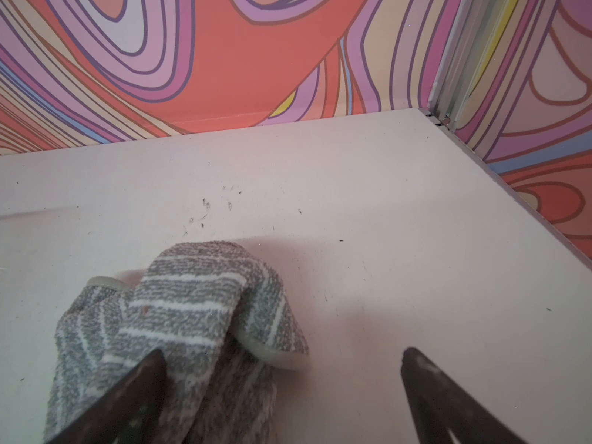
Prompt: Which object has the greater depth, the crumpled grey striped cloth seen at (188,315) or the spot at (500,32)? Answer in a sentence.
Response: The spot at (500,32) lies farther out.

Prompt: What's the spatial distance between the crumpled grey striped cloth seen at (188,315) and the spot at (525,144) in cm? Tell me briefly.
Response: Around 38.2 centimetres, point to point.

Prompt: Would you say the spot at (102,189) is behind the spot at (401,422), depth-wise, from the camera's view?
Response: Yes

Prompt: Where along the depth axis is the spot at (475,317), counting from the camera in cm? Tell me briefly.
Response: Approximately 17.5 centimetres.

Prompt: The spot at (401,422) from the spot at (261,185), distance in cm? Tell me briefly.
Response: ~22.1 centimetres

Prompt: The spot at (543,357) and the spot at (261,185): which one is nearer to the camera? Answer in a sentence.
Response: It looks like the spot at (543,357) is nearer.

Prompt: Along the viewing direction, how far away is the spot at (525,144) in cm? Tell me briefly.
Response: 29.8 centimetres.

Prompt: Calculate the distance from the spot at (500,32) to the spot at (543,357). Use cm. Tell me briefly.
Response: Close to 34.8 centimetres.

